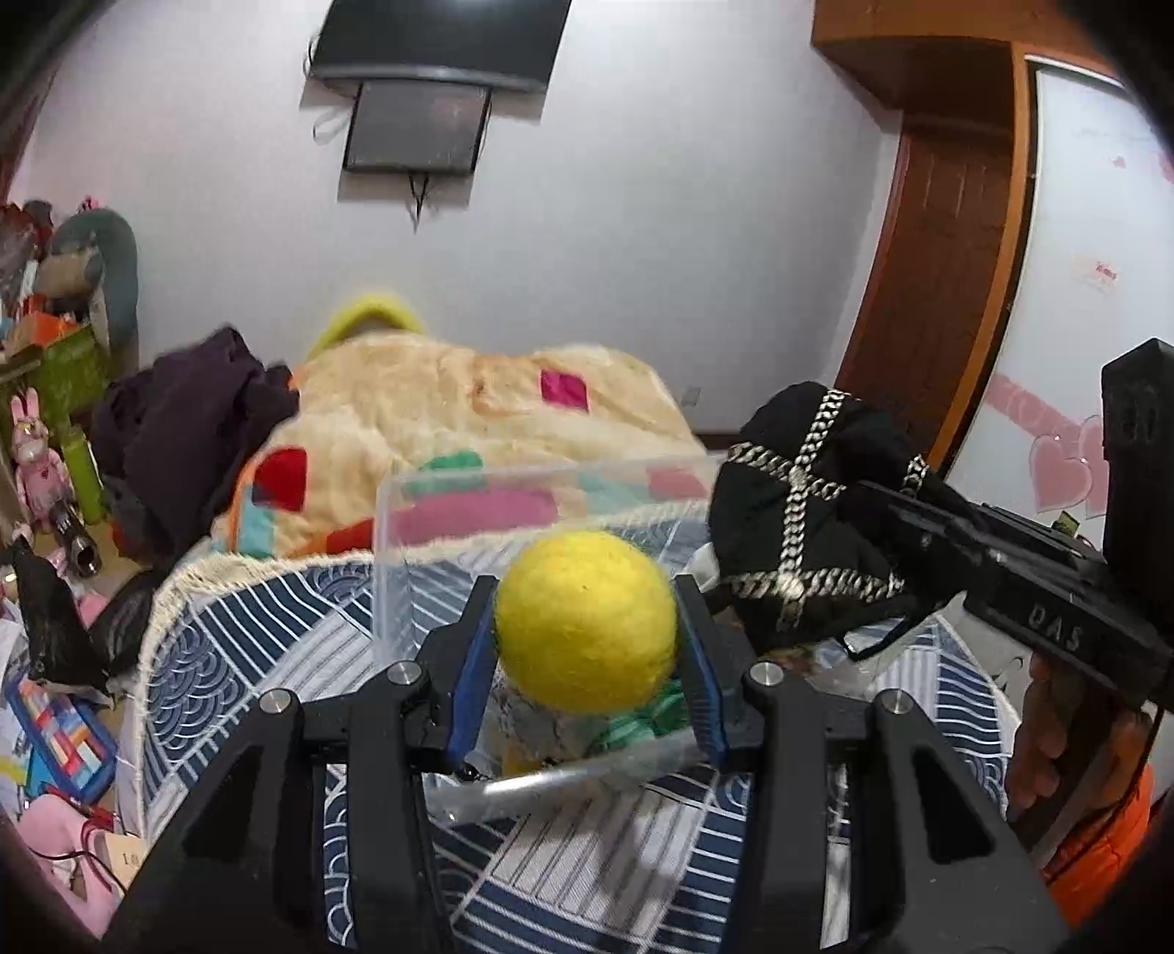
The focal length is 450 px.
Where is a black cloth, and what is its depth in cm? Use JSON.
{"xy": [866, 445], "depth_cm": 15.0}
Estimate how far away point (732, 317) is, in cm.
179.2
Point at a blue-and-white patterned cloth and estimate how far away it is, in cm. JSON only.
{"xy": [637, 859], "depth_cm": 14.0}
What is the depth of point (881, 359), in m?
1.826
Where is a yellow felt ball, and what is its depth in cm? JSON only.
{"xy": [585, 614], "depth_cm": 9.3}
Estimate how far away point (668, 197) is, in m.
1.397
